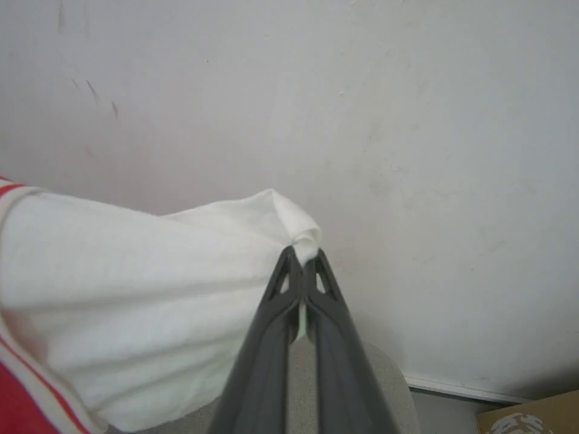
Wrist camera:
Which is more close to camera, the surface at <546, 317> or the surface at <526, 204>?

the surface at <526, 204>

Which is more close to camera, the surface at <486, 272> or the surface at <572, 124>?

the surface at <572, 124>

Which is more close to camera, the surface at <338, 26> or the surface at <476, 120>?

the surface at <338, 26>

Tell me how far into the scene the surface at <532, 351> sits, measured from the camera. Give it in mm.

572 millimetres

Estimate, in the real 3D scene, the distance from the surface at <526, 204> to the surface at <546, 317>. Give it in mm.

309 millimetres

